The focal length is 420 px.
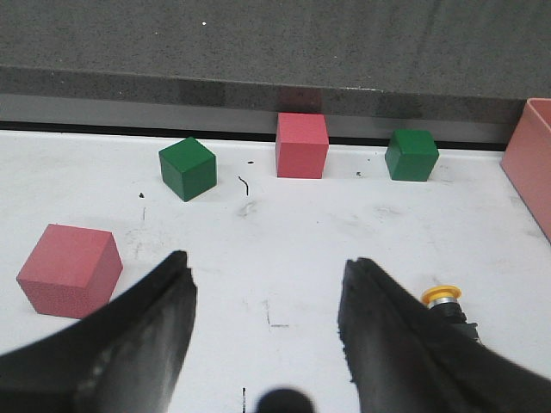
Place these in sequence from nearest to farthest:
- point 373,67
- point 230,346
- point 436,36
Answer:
1. point 230,346
2. point 373,67
3. point 436,36

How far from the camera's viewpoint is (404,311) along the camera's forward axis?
0.088m

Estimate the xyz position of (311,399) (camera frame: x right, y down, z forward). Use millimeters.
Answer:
(29, 179, 358)

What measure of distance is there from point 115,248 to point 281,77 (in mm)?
288

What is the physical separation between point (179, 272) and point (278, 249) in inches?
14.42

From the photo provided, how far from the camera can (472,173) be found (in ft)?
1.918

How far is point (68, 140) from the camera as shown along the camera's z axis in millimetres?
560

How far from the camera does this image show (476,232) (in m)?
0.509

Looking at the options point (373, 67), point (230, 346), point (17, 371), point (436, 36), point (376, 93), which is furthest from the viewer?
point (436, 36)

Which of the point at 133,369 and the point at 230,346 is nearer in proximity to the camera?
the point at 133,369

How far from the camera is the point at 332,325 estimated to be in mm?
407

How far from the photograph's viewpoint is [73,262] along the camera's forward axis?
36.5 cm

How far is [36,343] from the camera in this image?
0.229 feet

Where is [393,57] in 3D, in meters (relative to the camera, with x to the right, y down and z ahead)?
(0.167, -0.185, 0.603)

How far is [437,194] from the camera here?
55.1cm

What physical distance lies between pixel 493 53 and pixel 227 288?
52.6 cm

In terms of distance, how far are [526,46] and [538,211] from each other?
0.971 feet

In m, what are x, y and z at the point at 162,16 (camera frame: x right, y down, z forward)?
(-0.168, -0.251, 0.626)

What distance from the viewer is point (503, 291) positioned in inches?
17.88

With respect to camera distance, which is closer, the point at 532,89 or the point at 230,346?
the point at 230,346

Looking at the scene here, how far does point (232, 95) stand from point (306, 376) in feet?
1.114

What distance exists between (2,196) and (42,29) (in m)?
0.237

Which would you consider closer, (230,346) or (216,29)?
(230,346)
